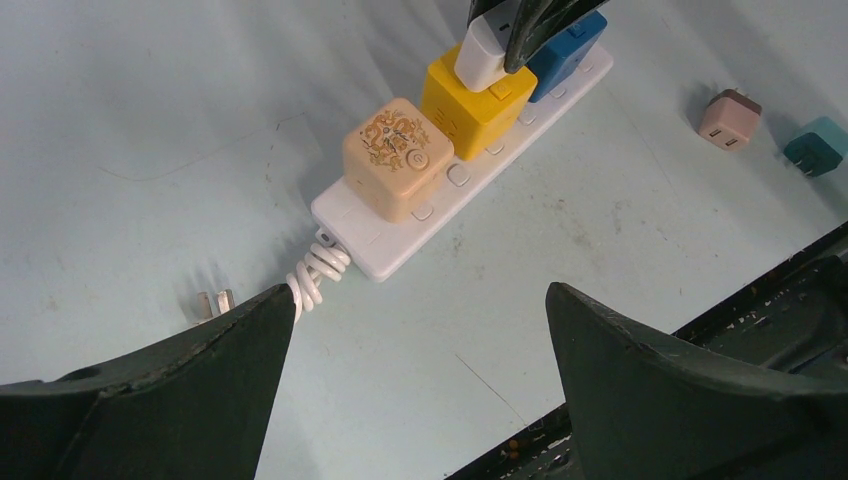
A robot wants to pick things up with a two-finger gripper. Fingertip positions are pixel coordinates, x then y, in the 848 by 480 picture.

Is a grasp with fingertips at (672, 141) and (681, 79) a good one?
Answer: No

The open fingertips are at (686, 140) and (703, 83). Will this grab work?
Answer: No

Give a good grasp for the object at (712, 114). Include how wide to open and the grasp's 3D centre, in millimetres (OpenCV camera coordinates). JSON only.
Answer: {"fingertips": [[685, 99], [759, 145]], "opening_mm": 87, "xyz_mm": [295, -118, 424]}

